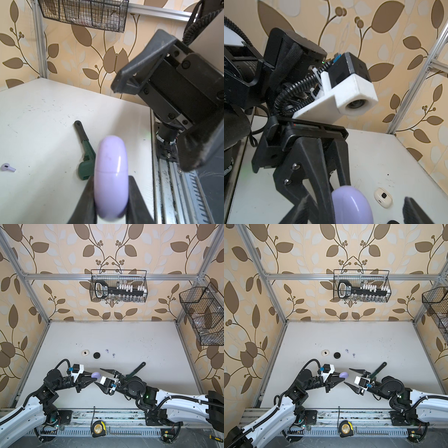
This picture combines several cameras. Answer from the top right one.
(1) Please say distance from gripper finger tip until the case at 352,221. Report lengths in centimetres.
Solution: 3.4
